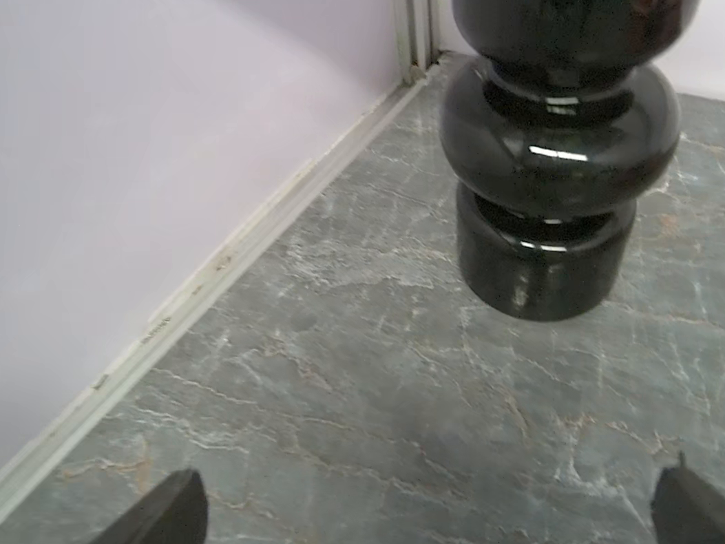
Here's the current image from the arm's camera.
1. Please tell me the depth of the point at (131, 147) as seen from the camera. (Unit: mm)
279
2. Please tell me the depth of the point at (254, 466) as seen from the camera. (Unit: mm)
219
3. Please tell me the depth of the point at (88, 4) as seen from the camera. (Unit: mm)
243
4. Please tell me the depth of the point at (136, 184) as seen from the camera. (Unit: mm)
286
5. Please tell me the depth of the point at (167, 279) as seen from the camera. (Unit: mm)
312
6. Please tell me the depth of the point at (451, 52) as seen from the camera. (Unit: mm)
471
7. distance the point at (136, 184) and the point at (167, 279)
(Unit: mm)
59
8. In three-dimensional space, how far apart are the point at (451, 52) and the point at (586, 423), in mm?
391
